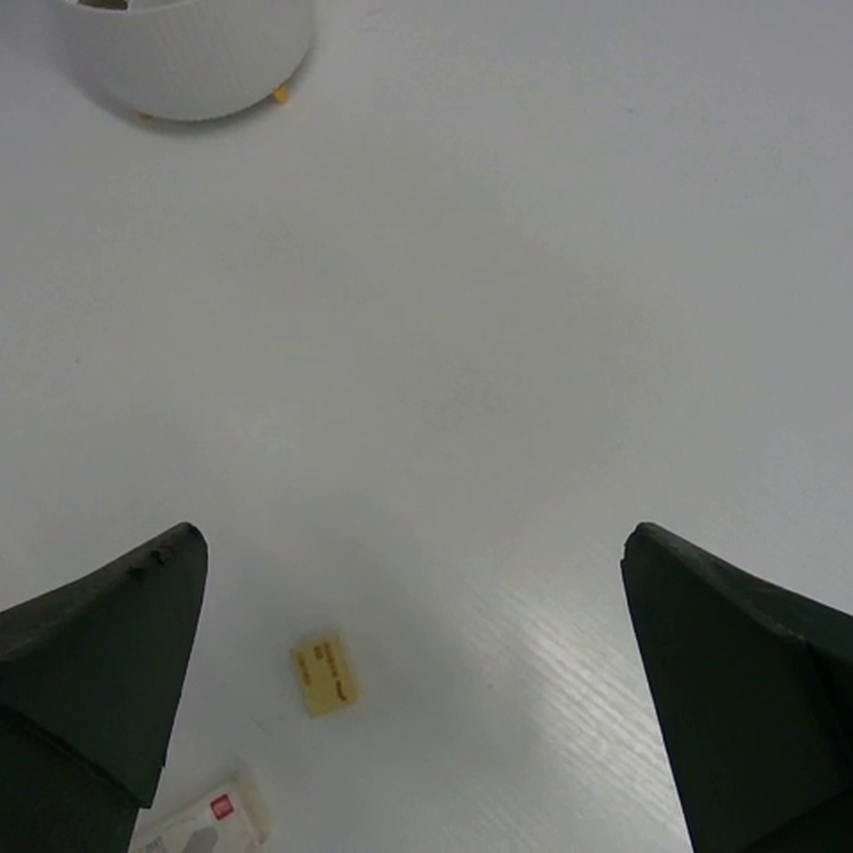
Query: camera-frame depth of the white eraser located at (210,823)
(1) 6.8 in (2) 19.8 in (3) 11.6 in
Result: 3
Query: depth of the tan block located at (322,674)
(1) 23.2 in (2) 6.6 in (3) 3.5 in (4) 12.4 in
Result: 4
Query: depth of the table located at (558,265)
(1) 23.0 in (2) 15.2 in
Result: 2
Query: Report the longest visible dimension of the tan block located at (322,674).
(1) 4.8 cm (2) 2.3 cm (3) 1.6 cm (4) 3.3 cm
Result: 4
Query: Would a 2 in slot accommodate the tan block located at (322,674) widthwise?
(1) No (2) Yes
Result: 2
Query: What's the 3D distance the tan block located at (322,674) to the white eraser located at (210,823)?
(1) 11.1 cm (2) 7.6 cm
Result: 2
